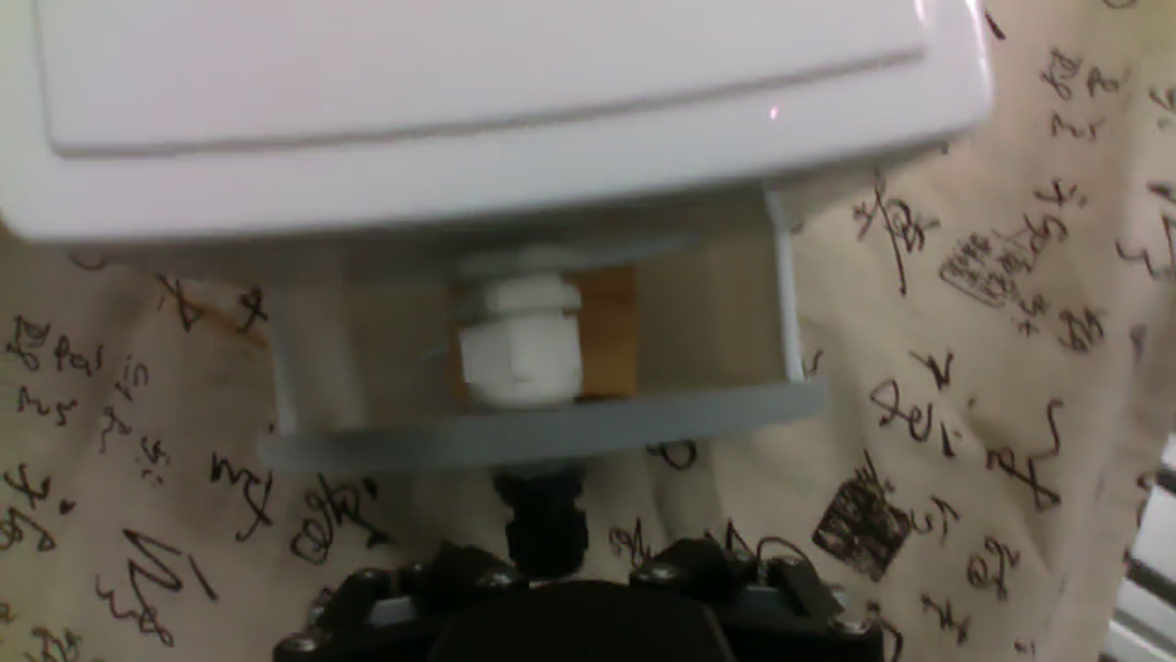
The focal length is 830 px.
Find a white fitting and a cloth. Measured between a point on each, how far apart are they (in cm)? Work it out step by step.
White fitting: pixel (520, 341), depth ≈ 16.9 cm
Cloth: pixel (952, 495), depth ≈ 32.6 cm
Difference across the image ≈ 16.8 cm
Depth difference = 32.6 - 16.9 = 15.7 cm
Total distance = √(difference across the image² + depth difference²) = √(16.8² + 15.7²) = 23.0 cm
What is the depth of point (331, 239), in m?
0.150
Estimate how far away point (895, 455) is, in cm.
33.2
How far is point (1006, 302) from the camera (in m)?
0.337
